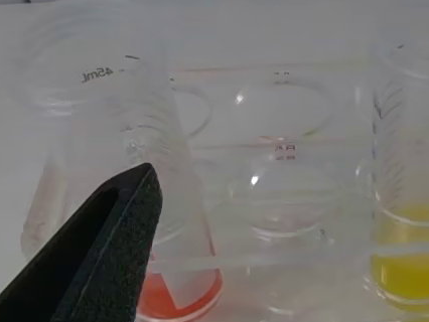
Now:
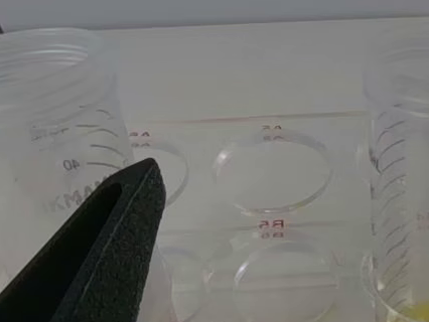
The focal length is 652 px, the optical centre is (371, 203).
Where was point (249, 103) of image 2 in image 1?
[262, 55]
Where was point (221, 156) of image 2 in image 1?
[238, 98]
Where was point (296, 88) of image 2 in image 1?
[302, 44]
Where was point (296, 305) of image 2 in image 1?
[303, 206]
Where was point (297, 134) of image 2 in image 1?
[303, 79]
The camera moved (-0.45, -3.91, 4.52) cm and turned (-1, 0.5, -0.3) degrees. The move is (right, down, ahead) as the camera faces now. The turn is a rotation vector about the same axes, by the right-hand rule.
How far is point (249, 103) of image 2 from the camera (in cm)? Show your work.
In image 1: (262, 55)
Lens distortion: small
Without the rotation = (262, 55) rotated by (1, -0.5, 0.3) degrees = (256, 42)
Parallax in y = 42 - 103 = -61 px
Pixels from centre = 42 - 203 = -161 px
Depth = (focal length * move down - pixels from centre * move ahead) / parallax = (652 * (-3.91) - (-161) * 4.52) / (-61) = (-2549.32 - (-727.72)) / (-61) = -1821.6 / (-61) = 29.9 cm
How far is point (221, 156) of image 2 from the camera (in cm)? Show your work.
In image 1: (238, 98)
Lens distortion: small
Without the rotation = (238, 98) rotated by (1, -0.5, 0.3) degrees = (232, 85)
Parallax in y = 85 - 156 = -71 px
Pixels from centre = 85 - 203 = -118 px
Depth = (focal length * move down - pixels from centre * move ahead) / parallax = (652 * (-3.91) - (-118) * 4.52) / (-71) = (-2549.32 - (-533.36)) / (-71) = -2015.96 / (-71) = 28.4 cm
